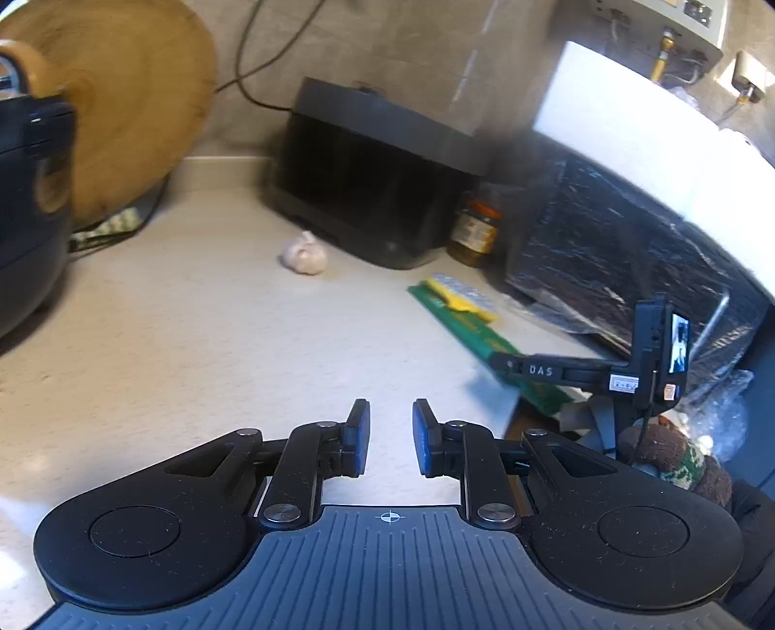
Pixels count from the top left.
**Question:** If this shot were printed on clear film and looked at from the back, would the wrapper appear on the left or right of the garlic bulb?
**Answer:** left

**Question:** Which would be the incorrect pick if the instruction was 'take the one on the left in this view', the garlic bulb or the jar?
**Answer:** the jar

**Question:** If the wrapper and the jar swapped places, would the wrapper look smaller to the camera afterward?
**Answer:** yes

